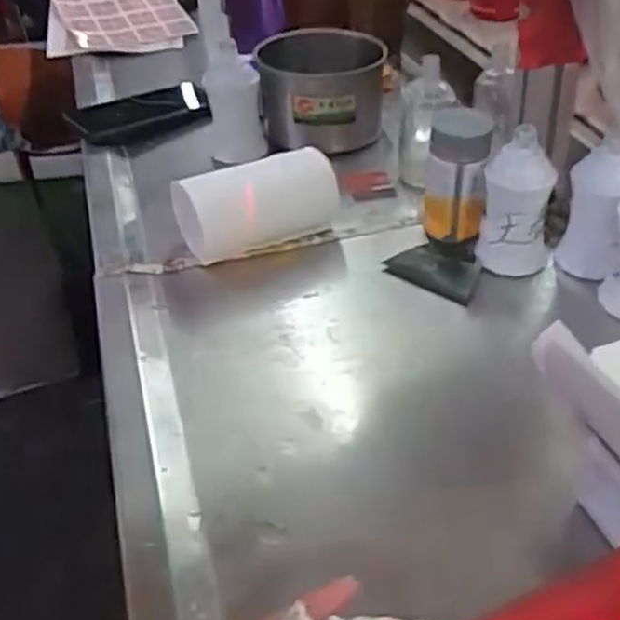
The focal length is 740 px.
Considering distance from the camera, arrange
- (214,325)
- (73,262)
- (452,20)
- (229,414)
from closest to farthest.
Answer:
1. (229,414)
2. (214,325)
3. (452,20)
4. (73,262)

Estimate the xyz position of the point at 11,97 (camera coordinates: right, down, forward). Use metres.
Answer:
(-0.615, -0.443, 1.590)

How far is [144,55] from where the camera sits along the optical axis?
105.2cm

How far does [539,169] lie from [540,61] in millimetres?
99

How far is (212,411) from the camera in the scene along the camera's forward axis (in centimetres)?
50.5

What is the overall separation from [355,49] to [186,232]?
0.305 m

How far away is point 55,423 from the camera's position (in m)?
1.276

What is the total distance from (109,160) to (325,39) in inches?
10.55

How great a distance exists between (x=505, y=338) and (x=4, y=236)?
1643 millimetres

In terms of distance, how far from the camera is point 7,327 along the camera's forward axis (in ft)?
6.010

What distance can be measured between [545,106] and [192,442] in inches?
15.90

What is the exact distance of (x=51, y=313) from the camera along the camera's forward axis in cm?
178.8

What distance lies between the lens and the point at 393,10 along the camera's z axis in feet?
3.212

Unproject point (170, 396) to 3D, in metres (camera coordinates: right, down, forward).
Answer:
(-0.092, 0.057, 0.512)

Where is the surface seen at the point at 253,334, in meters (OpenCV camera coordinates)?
(-0.042, 0.018, 0.573)

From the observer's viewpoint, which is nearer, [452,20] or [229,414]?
[229,414]

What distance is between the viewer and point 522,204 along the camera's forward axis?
1.882 feet

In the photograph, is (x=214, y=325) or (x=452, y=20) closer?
(x=214, y=325)

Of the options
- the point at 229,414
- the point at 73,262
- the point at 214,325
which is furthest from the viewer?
the point at 73,262

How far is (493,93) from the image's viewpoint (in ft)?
2.317

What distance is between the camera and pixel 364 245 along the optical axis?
0.653 m

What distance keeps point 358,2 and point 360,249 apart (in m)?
0.519

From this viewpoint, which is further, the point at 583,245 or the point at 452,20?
the point at 452,20
